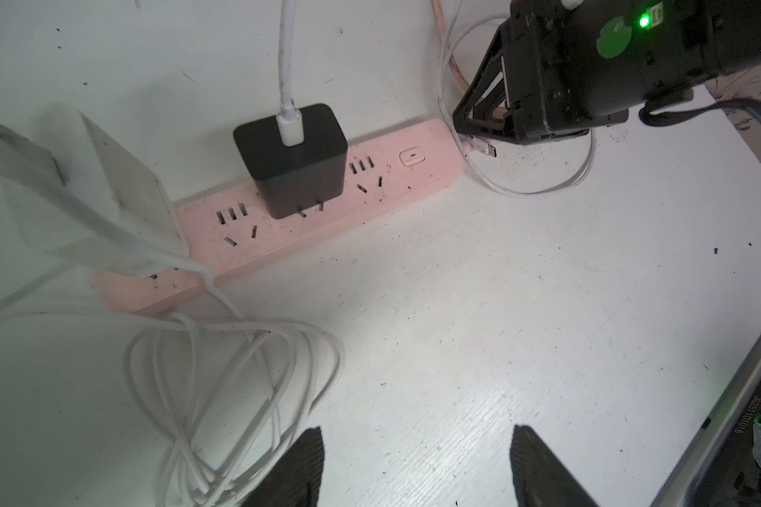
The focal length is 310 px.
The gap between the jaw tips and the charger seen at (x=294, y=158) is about 128 mm.
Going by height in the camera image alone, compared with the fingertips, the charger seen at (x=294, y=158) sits higher.
